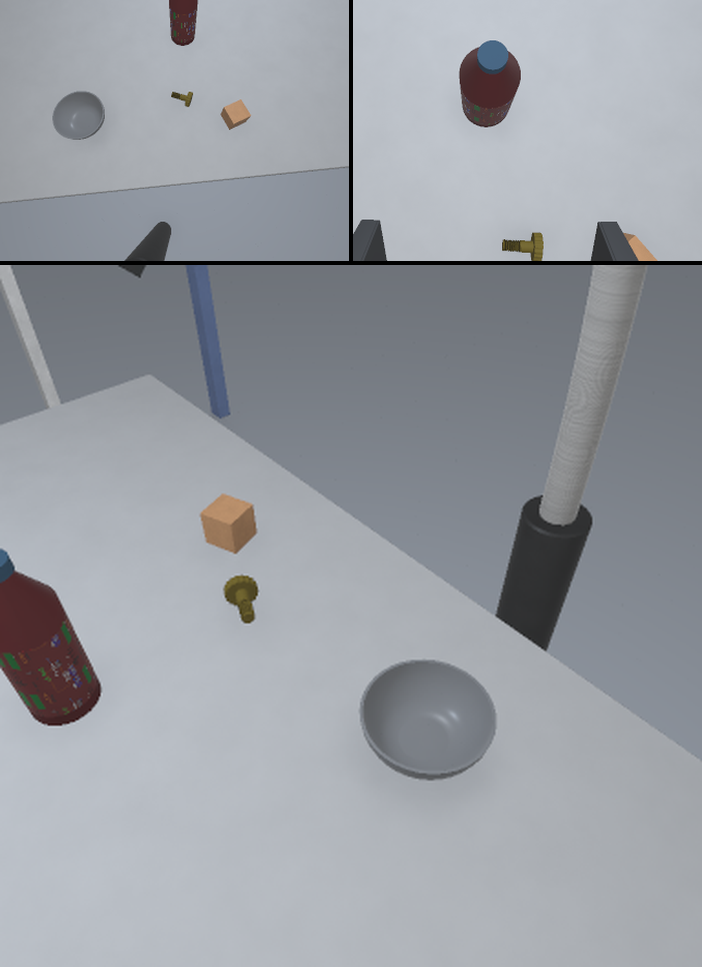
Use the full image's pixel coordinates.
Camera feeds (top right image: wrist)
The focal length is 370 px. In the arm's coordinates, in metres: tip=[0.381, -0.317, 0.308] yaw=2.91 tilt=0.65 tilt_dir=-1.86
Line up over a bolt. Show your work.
Bolt: pixel (527, 246)
Going straight down, the gripper lands at: (476, 210)
Gap right in the picture ≈ 0.068 m
Gap up in the picture ≈ -0.046 m
Picture right, in the arm's axes = (cos(yaw), sin(yaw)) = (cos(2.91), sin(2.91)) = (-0.973, 0.230)
Picture up, in the arm's axes = (-sin(yaw), cos(yaw)) = (-0.230, -0.973)
Move = gap right × picture right + gap up × picture up = 0.068 × (-0.973, 0.230) + (-0.046) × (-0.230, -0.973) = (-0.056, 0.060) m
New position = tip + move = (0.381, -0.317) + (-0.056, 0.060) = (0.325, -0.257) m
Distance to move = √((-0.056)² + 0.060²) = 0.082 m
Lined up before the move (within 0.02 m)? 0.082 ≥ 0.02, so no
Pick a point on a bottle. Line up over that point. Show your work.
Bottle: pixel (489, 83)
Going straight down, the gripper lands at: (476, 210)
Gap right in the picture ≈ 0.011 m
Gap up in the picture ≈ 0.134 m
Picture right, in the arm's axes = (cos(yaw), sin(yaw)) = (cos(2.91), sin(2.91)) = (-0.973, 0.230)
Picture up, in the arm's axes = (-sin(yaw), cos(yaw)) = (-0.230, -0.973)
Move = gap right × picture right + gap up × picture up = 0.011 × (-0.973, 0.230) + 0.134 × (-0.230, -0.973) = (-0.042, -0.128) m
New position = tip + move = (0.381, -0.317) + (-0.042, -0.128) = (0.339, -0.445) m
Distance to move = √((-0.042)² + (-0.128)²) = 0.135 m
Lined up before the move (within 0.02 m)? 0.135 ≥ 0.02, so no
